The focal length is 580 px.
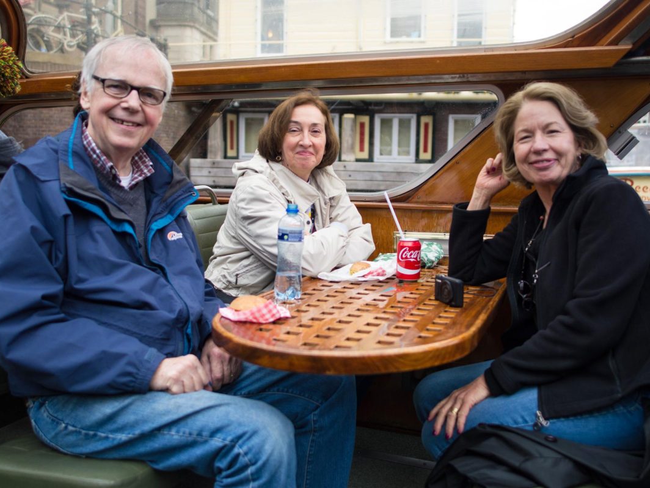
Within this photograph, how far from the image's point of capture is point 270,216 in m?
2.32

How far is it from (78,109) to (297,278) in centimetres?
98

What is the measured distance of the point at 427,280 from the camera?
2320 mm

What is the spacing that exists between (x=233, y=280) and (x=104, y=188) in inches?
32.7

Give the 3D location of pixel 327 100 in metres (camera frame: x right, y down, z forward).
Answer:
(0.02, -0.82, 3.32)

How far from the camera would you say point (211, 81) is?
3.31m

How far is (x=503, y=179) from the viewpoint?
7.30ft

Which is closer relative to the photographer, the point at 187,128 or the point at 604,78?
the point at 604,78

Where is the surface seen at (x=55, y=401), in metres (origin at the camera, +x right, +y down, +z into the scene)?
(-0.71, 0.42, 1.54)

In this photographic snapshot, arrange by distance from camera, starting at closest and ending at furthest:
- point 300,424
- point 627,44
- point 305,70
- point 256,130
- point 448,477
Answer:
point 448,477, point 300,424, point 627,44, point 305,70, point 256,130

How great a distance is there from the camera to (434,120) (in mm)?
3110

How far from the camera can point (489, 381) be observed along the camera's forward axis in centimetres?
167

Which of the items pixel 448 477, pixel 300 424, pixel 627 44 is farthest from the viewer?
pixel 627 44

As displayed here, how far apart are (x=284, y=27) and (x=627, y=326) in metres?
2.45

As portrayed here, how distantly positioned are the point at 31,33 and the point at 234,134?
1.51m

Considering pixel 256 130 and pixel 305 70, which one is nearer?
pixel 305 70

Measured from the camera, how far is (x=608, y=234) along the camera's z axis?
1554 mm

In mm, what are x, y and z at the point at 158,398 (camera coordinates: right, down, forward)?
(-432, 400, 1511)

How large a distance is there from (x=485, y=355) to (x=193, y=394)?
1.78 m

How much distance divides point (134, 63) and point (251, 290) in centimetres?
105

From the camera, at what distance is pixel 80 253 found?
157cm

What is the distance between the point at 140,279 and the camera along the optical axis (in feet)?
5.41

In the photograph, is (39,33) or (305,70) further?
(39,33)
